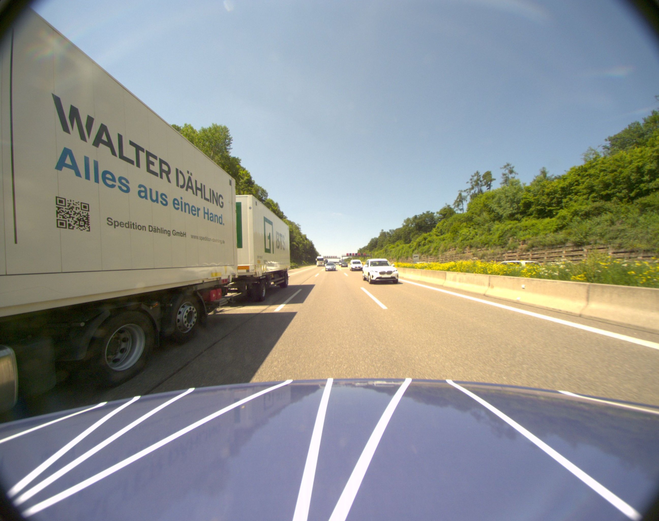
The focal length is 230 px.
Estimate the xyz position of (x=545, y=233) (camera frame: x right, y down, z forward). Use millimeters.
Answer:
(30173, -4118, 32539)

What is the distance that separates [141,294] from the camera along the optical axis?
133 inches

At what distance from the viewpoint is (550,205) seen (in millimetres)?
37107

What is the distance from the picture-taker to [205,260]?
5.09 meters

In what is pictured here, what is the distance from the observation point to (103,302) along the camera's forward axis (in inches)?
110

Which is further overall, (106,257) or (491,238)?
(491,238)

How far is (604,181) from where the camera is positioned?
29327 mm

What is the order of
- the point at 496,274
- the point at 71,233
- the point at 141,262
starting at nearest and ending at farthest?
the point at 71,233 → the point at 141,262 → the point at 496,274

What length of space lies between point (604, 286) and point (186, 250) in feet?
31.5

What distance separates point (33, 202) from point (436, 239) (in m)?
74.6

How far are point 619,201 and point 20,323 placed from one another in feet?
158

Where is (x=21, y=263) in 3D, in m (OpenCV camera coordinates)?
(-2.78, 0.01, 2.08)

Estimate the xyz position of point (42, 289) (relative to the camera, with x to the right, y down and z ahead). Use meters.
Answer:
(-2.78, 0.26, 2.23)

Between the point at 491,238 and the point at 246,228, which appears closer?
the point at 246,228

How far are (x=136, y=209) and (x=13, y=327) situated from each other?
186 cm

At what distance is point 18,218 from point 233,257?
450 centimetres

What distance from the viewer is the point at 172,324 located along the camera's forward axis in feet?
13.3

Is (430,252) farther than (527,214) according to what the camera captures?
Yes

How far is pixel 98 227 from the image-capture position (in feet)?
9.06

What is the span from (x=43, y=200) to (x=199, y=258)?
8.82 ft

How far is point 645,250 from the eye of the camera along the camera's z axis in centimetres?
2165

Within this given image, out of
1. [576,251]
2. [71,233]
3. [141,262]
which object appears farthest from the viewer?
[576,251]

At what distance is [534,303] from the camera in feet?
22.9
